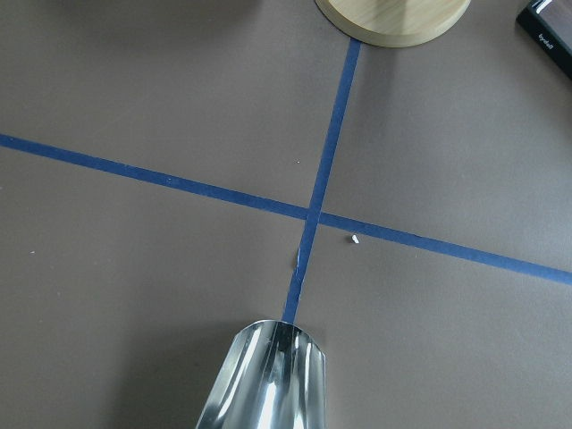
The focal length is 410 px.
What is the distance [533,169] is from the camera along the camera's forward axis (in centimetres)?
34.8

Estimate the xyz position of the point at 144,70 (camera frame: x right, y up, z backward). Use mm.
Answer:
(-121, 121, -350)

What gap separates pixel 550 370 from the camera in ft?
1.09

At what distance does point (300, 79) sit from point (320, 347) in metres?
0.22

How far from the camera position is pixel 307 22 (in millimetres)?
357

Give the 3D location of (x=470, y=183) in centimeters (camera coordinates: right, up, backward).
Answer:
(15.4, 2.5, -34.6)

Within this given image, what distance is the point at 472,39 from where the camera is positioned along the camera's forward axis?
14.13 inches

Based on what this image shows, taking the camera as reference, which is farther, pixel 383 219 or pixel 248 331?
pixel 383 219

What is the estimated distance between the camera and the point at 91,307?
0.33 m

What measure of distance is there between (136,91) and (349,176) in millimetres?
193

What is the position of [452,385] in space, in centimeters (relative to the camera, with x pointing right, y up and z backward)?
(13.2, -13.8, -33.0)

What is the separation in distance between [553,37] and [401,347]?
28.8cm

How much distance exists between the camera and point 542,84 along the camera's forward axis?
0.36m

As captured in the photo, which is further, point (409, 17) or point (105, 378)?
point (409, 17)

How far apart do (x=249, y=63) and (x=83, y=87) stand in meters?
0.14

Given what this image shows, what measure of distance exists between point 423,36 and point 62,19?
1.015 ft

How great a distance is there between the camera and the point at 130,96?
348 mm

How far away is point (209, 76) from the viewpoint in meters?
0.35

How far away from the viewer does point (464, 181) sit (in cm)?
34.6

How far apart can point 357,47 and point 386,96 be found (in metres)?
0.05
